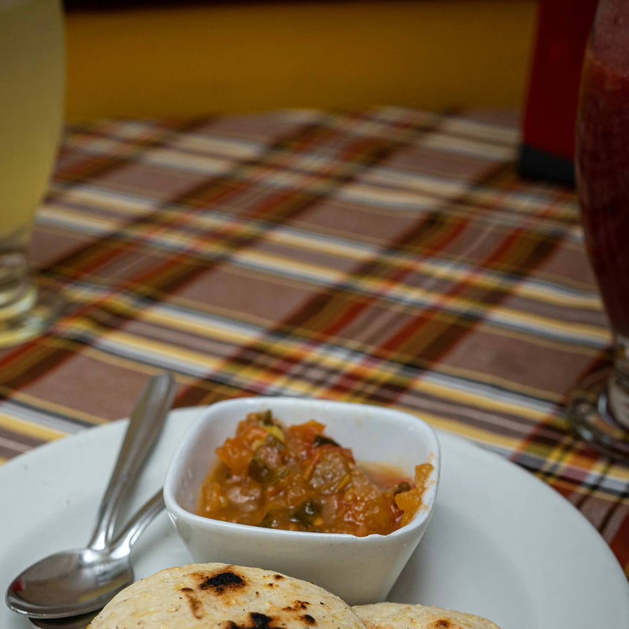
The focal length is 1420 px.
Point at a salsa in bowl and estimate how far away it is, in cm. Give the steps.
Pixel: (307, 491)
Edges: (166, 477), (433, 502)
Span in the image = √((433 − 166)² + (502 − 477)²) = 268 px
Real span ≈ 8.5 cm
Distance = focal length × real span / span in the image = 1420 × 8.5 / 268 = 45.0 cm
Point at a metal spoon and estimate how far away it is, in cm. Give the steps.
Pixel: (103, 552)
Edges: (51, 617), (173, 383)
Span in the image = √((173 − 51)² + (617 − 383)²) = 264 px
Real span ≈ 8.4 cm
Distance = focal length × real span / span in the image = 1420 × 8.4 / 264 = 45.2 cm
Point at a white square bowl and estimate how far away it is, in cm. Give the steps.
Pixel: (302, 547)
Edges: (164, 491), (433, 502)
Span in the image = √((433 − 164)² + (502 − 491)²) = 269 px
Real span ≈ 8.2 cm
Distance = focal length × real span / span in the image = 1420 × 8.2 / 269 = 43.3 cm
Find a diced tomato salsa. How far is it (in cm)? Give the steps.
Pixel: (305, 483)
Edges: (210, 469), (421, 501)
Span in the image = √((421 − 210)² + (501 − 469)²) = 213 px
Real span ≈ 6.8 cm
Distance = focal length × real span / span in the image = 1420 × 6.8 / 213 = 45.3 cm
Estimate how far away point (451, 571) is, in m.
0.45
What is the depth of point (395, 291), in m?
0.65
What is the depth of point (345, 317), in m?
0.63
